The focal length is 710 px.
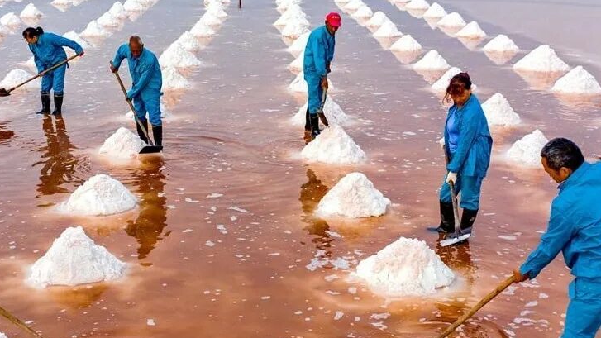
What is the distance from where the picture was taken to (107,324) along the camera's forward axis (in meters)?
4.07

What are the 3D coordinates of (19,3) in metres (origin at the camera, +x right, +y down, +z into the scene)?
(-8.87, -5.22, 22.46)

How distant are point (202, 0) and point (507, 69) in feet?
44.4

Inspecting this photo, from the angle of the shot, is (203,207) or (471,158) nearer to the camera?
(471,158)

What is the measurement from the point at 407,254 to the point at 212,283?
49.9 inches

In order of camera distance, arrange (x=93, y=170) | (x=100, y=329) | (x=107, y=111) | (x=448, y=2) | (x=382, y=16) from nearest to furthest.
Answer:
(x=100, y=329) < (x=93, y=170) < (x=107, y=111) < (x=382, y=16) < (x=448, y=2)

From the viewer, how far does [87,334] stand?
13.0ft

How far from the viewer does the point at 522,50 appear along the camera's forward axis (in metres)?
14.2

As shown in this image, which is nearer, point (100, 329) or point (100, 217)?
point (100, 329)

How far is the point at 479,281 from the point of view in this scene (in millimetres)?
4618

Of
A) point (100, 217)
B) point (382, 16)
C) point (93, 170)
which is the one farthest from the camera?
point (382, 16)

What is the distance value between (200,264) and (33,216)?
1695mm

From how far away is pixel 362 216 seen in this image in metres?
5.68

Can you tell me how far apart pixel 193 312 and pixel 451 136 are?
211 cm

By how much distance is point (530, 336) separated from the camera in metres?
3.96

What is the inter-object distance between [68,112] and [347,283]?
571cm

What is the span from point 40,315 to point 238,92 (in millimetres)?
6470

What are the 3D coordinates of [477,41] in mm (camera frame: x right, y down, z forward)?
(3799, -2733, 15328)

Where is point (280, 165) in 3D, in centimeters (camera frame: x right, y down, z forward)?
(-20, -3, 699)

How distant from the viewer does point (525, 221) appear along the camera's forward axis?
5.64 meters

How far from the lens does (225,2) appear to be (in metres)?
22.4

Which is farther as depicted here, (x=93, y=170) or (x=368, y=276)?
(x=93, y=170)

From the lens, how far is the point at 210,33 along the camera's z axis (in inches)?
634
